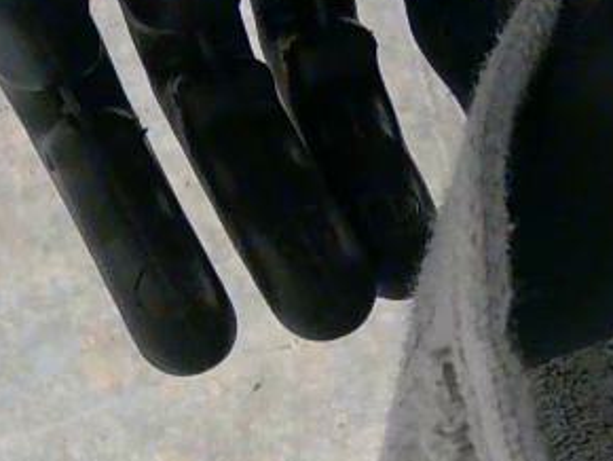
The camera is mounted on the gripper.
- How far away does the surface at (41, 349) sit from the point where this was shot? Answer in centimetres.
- about 62.2 cm
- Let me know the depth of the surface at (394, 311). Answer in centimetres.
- about 65.4 cm
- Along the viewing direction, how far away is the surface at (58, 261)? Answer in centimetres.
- about 62.9 cm
